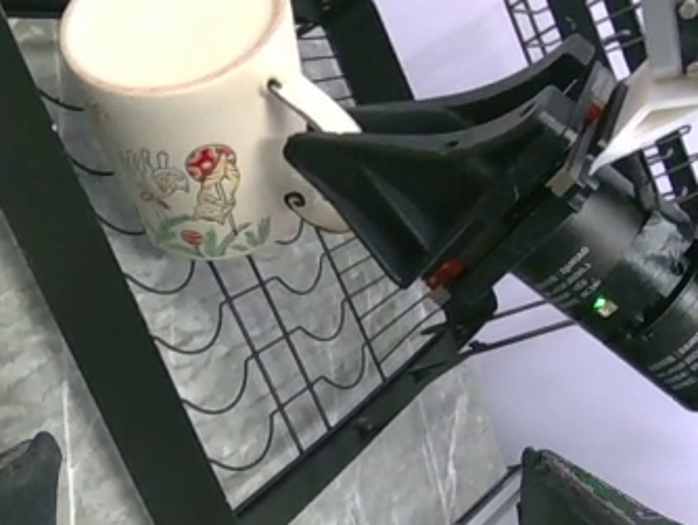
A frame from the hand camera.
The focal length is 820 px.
- what side of the mug at 180,47 is the gripper on, horizontally speaking, in this image?
= right
- hey, in this photo is the mug at 180,47 on the left or right side of the handle at 318,109?
= left
